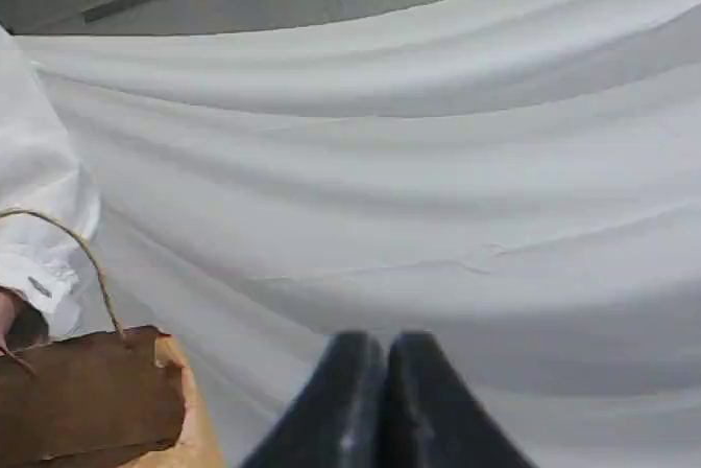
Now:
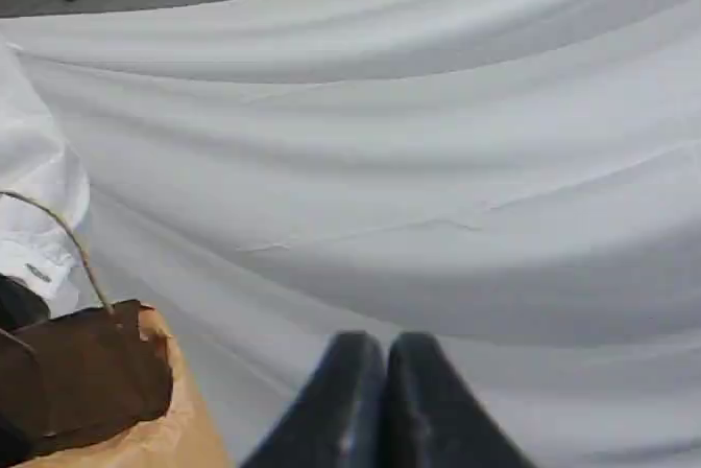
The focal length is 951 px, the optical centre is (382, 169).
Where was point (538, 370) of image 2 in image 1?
[538, 419]
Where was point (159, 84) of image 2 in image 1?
[176, 109]
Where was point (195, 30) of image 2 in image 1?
[216, 59]
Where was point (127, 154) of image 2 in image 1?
[141, 177]
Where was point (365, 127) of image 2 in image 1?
[378, 165]
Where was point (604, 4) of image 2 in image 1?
[622, 57]
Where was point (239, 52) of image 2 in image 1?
[258, 83]
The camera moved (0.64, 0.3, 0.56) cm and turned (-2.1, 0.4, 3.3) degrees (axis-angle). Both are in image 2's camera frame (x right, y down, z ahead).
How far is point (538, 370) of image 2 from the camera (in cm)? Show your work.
In image 1: (538, 419)
Lens distortion: small
With the camera's turn undone = (538, 419) rotated by (2.1, -0.4, -3.3) degrees = (543, 373)
Disparity in x = 543 - 538 = 5 px, too small to triangulate
Estimated depth: about 117.4 cm
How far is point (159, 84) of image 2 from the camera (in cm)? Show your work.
In image 1: (176, 109)
Lens distortion: small
With the camera's turn undone = (176, 109) rotated by (2.1, -0.4, -3.3) degrees = (164, 86)
Disparity in x = 164 - 159 = 5 px, too small to triangulate
Estimated depth: about 135.8 cm
